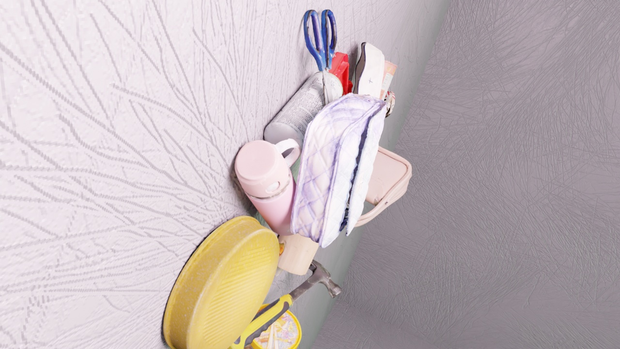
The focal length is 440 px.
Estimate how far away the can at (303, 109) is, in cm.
62.5
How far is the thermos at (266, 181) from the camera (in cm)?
60.6
